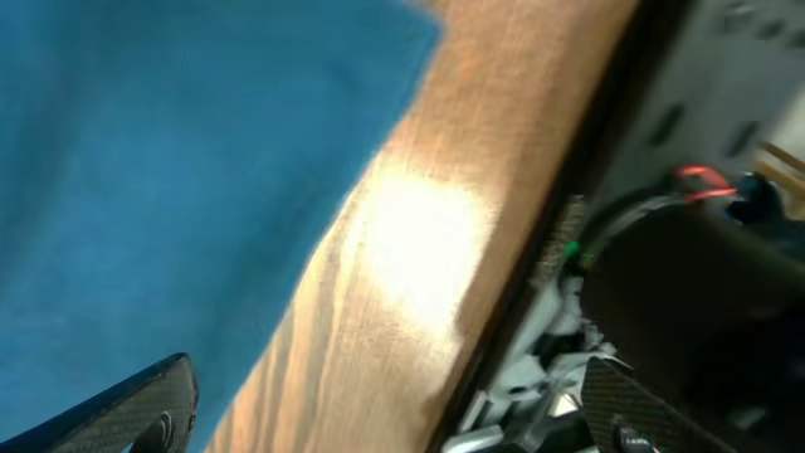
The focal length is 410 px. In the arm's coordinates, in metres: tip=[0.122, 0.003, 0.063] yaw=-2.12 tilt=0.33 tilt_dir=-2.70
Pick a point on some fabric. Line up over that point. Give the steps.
Fabric: at (199, 112)
Going straight down, the gripper lands at: (342, 202)
Error right in the image ~ -0.042 m
Error up in the image ~ 0.040 m
Image right, in the arm's axes = (cos(yaw), sin(yaw)) = (cos(-2.12), sin(-2.12)) = (-0.522, -0.853)
Image up, in the arm's axes = (-sin(yaw), cos(yaw)) = (0.853, -0.522)
Move = error right * image right + error up * image up = -0.042 * (-0.522, -0.853) + 0.040 * (0.853, -0.522) = (0.056, 0.015) m
New position = tip + move = (0.122, 0.003) + (0.056, 0.015) = (0.178, 0.018) m
Distance to move = sqrt(0.056**2 + 0.015**2) = 0.058 m
Lined up to begin with (within 0.02 m)? 0.058 >= 0.02, so no
